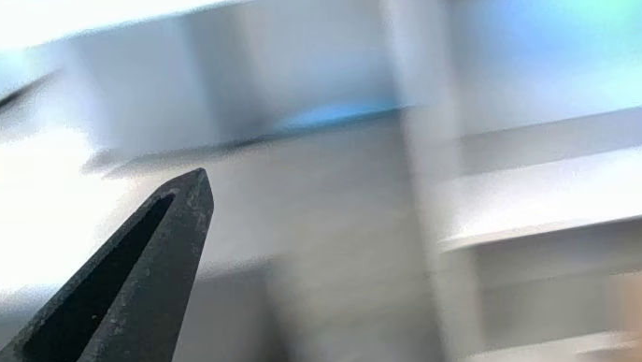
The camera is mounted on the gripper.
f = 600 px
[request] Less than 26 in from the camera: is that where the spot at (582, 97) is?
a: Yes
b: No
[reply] b
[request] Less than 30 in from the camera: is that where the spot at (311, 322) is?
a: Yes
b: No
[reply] b
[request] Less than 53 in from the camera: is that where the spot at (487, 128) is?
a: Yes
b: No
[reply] a
